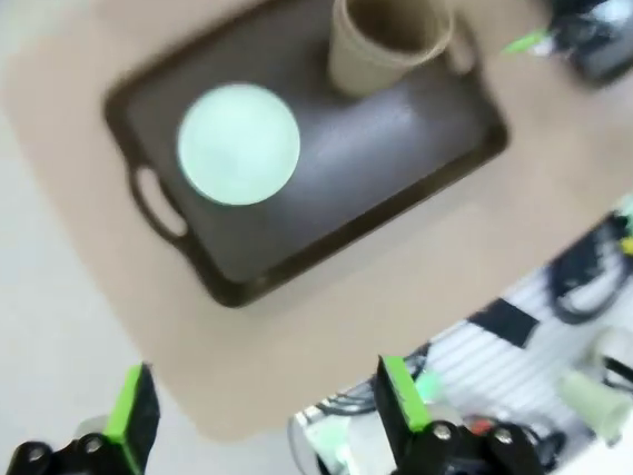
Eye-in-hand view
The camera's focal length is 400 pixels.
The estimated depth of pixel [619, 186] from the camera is 19 inches.
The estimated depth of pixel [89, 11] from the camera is 15 inches.
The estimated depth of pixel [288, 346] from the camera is 18 inches.
